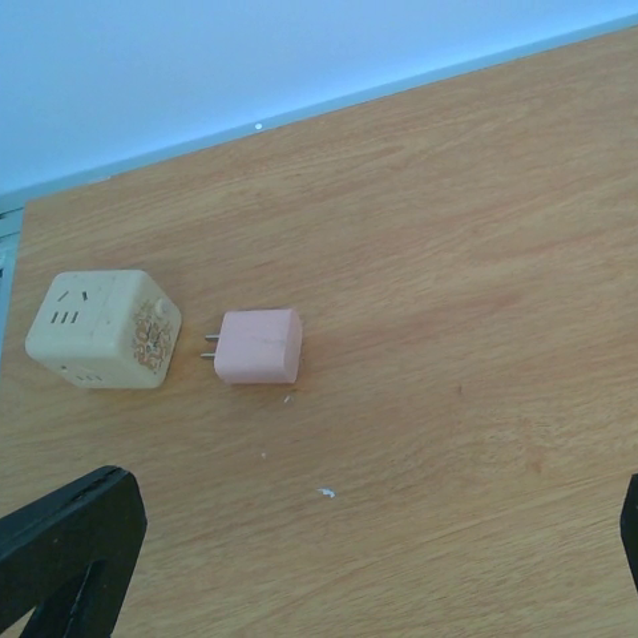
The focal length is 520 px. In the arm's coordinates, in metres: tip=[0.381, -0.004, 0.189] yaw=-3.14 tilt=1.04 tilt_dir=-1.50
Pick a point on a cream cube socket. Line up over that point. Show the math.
Cream cube socket: at (105, 328)
Where the gripper would land: (429, 594)
Offset right in the picture ≈ -0.166 m
Offset up in the picture ≈ 0.120 m
Picture right, in the arm's axes = (cos(yaw), sin(yaw)) = (cos(-3.14), sin(-3.14)) = (-1.000, -0.002)
Picture up, in the arm's axes = (-sin(yaw), cos(yaw)) = (0.002, -1.000)
Move = offset right * picture right + offset up * picture up = -0.166 * (-1.000, -0.002) + 0.120 * (0.002, -1.000) = (0.166, -0.120) m
Goal = tip + move = (0.381, -0.004) + (0.166, -0.120) = (0.547, -0.124) m
Length of the move = sqrt(0.166^2 + (-0.120)^2) = 0.205 m
Already lined up (within 0.02 m)? 0.205 >= 0.02, so no
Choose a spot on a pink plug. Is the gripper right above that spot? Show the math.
Pink plug: at (258, 348)
Where the gripper would land: (429, 594)
Offset right in the picture ≈ -0.091 m
Offset up in the picture ≈ 0.120 m
Picture right, in the arm's axes = (cos(yaw), sin(yaw)) = (cos(-3.14), sin(-3.14)) = (-1.000, -0.002)
Picture up, in the arm's axes = (-sin(yaw), cos(yaw)) = (0.002, -1.000)
Move = offset right * picture right + offset up * picture up = -0.091 * (-1.000, -0.002) + 0.120 * (0.002, -1.000) = (0.091, -0.120) m
Goal = tip + move = (0.381, -0.004) + (0.091, -0.120) = (0.472, -0.124) m
Length of the move = sqrt(0.091^2 + (-0.120)^2) = 0.151 m
Lined up (within 0.02 m)? 0.151 >= 0.02, so no
